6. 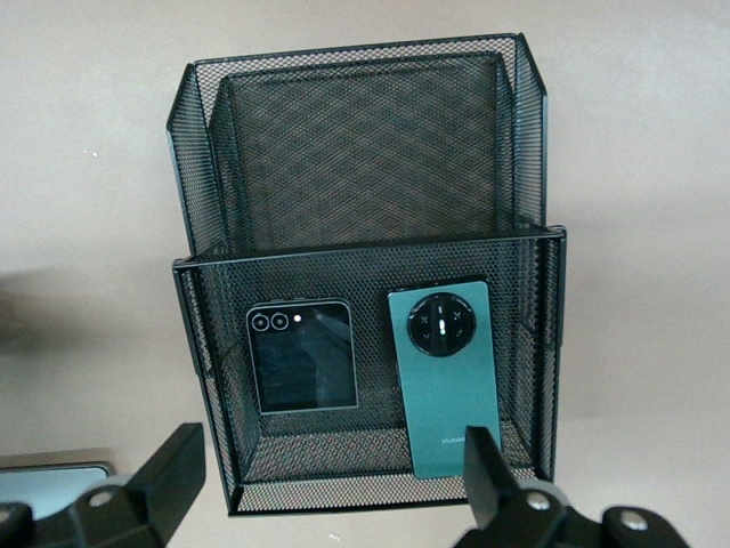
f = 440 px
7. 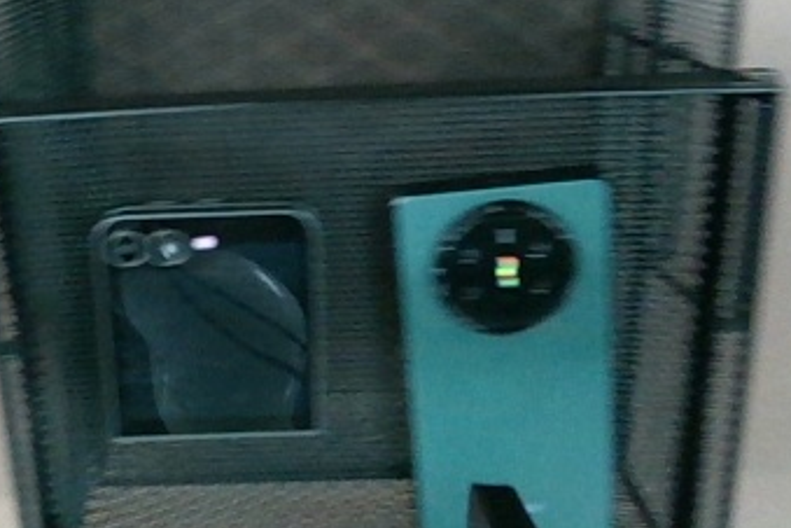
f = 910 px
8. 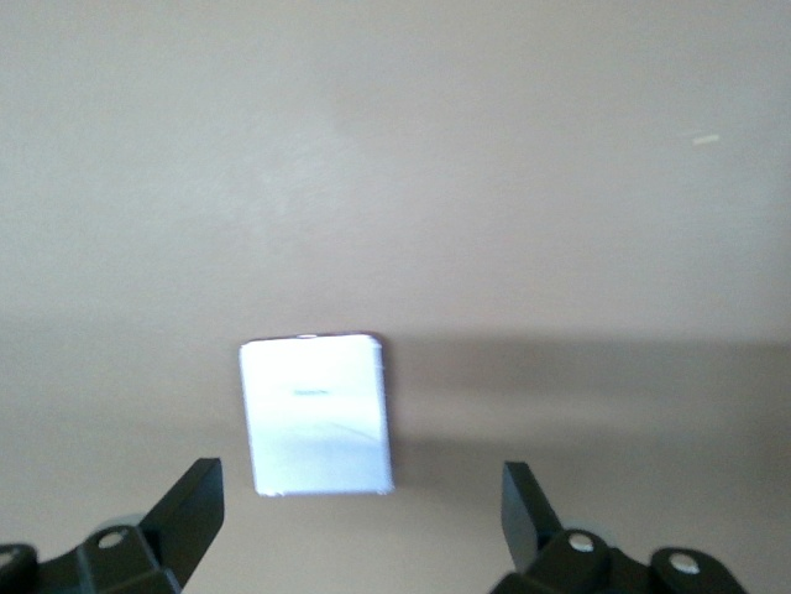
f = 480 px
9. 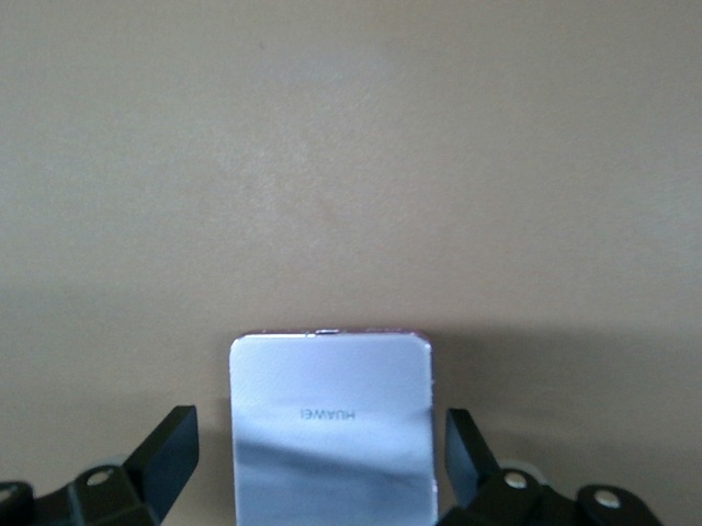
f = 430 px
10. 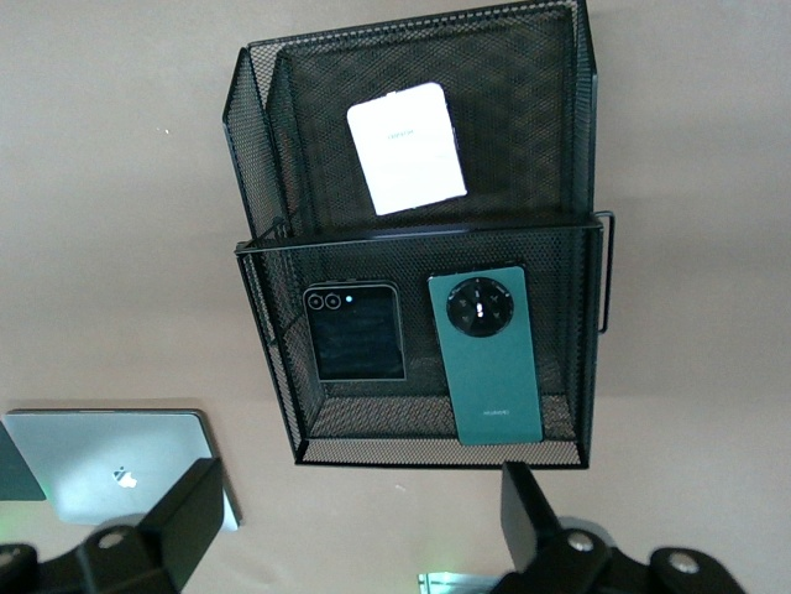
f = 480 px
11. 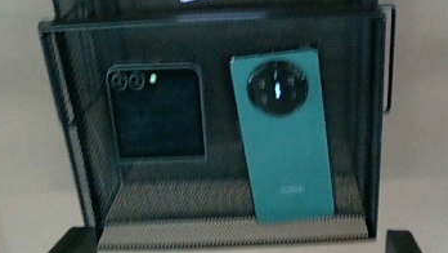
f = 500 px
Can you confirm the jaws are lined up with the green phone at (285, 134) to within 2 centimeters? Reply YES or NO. NO
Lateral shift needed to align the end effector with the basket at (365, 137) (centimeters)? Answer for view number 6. About 1.1 centimeters to the right, I think.
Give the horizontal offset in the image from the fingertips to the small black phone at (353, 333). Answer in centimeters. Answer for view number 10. Approximately 2.1 centimeters to the left.
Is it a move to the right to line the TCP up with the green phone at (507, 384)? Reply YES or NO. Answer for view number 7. YES
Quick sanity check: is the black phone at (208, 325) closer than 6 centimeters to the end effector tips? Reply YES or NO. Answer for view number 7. NO
